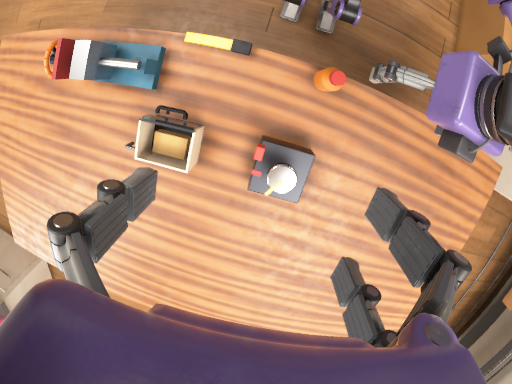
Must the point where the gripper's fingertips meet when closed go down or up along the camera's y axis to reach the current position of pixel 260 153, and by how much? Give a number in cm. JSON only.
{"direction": "up", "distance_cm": 9.4}

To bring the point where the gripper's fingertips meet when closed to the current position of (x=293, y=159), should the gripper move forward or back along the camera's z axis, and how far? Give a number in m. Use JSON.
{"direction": "forward", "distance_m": 0.411}

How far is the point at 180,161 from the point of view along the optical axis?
0.591 meters

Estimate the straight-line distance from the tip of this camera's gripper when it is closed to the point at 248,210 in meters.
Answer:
0.537

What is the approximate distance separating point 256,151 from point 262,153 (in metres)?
0.013

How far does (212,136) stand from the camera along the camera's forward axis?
0.603 m

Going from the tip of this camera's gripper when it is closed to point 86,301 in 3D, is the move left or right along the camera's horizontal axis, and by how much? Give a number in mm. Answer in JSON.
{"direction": "left", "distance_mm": 25}

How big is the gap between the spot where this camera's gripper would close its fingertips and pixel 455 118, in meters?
0.190

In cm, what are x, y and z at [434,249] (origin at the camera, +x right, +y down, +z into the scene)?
(7.2, 2.3, 7.9)

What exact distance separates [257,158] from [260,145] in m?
0.030

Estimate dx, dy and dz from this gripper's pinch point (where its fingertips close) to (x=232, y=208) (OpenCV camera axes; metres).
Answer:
(-0.067, 0.034, 0.535)

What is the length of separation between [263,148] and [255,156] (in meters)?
0.024

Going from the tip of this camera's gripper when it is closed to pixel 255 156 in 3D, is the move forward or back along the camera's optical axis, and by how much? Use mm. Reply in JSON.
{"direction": "forward", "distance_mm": 371}

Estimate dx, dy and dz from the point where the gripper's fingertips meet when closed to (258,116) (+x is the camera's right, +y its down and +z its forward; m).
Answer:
(0.005, -0.197, 0.433)

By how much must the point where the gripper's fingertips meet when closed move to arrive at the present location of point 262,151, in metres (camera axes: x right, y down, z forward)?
(0.012, -0.098, 0.366)

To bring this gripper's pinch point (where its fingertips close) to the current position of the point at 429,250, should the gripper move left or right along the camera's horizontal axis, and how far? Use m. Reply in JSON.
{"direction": "right", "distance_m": 0.070}

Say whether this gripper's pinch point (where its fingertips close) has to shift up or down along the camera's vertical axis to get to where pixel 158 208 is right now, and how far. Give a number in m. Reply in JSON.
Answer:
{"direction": "down", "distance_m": 0.037}

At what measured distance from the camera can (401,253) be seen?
0.099m

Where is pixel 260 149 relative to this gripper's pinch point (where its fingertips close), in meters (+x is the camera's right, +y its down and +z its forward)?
(0.008, -0.102, 0.364)

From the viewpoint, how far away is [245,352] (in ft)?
0.089
